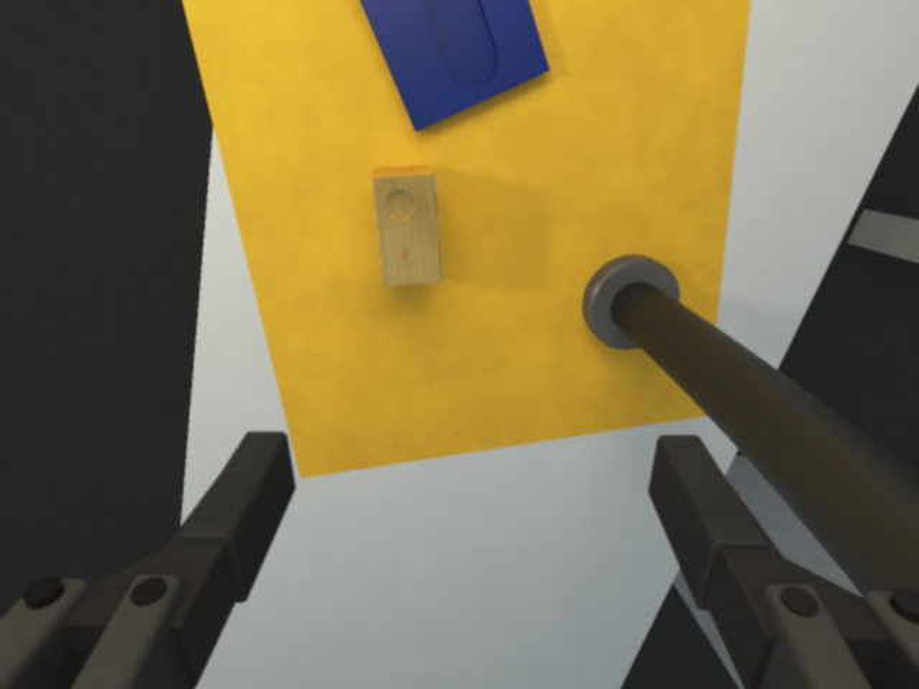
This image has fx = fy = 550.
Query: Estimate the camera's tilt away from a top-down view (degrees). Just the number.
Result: 24
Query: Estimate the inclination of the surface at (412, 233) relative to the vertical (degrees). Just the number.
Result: 90
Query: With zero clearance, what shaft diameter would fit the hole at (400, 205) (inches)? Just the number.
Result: 1
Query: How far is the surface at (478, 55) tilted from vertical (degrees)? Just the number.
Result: 90
